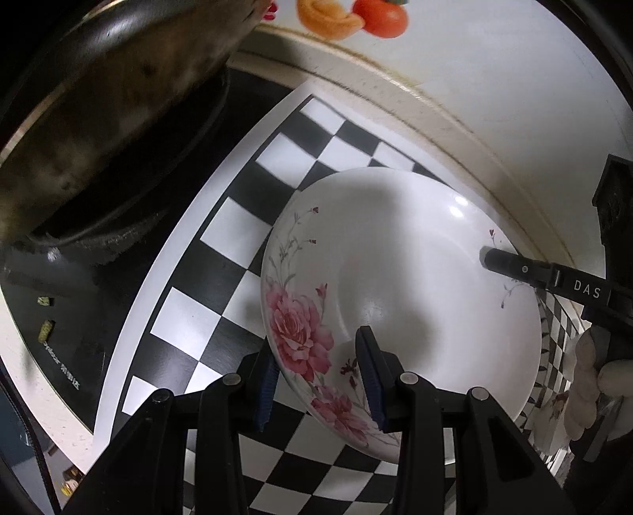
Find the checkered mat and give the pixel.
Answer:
(237,222)

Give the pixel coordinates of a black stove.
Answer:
(59, 317)

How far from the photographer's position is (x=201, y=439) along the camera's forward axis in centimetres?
4.9

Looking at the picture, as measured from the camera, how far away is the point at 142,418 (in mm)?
53

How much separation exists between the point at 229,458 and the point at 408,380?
0.212 ft

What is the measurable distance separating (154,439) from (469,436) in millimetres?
98

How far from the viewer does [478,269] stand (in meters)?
0.20

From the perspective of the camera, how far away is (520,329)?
160 millimetres

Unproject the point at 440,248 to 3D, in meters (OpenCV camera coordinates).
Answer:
(0.109, -0.017, 0.198)

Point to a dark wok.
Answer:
(99,119)

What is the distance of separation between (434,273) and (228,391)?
0.601ft

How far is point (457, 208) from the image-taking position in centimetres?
19.0

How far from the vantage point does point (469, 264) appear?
0.648ft

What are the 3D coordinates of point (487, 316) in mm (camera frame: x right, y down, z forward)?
(152, 44, 179)

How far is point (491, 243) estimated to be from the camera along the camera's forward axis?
0.19 meters

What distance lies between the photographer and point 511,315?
0.17 meters

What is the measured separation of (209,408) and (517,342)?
234 millimetres
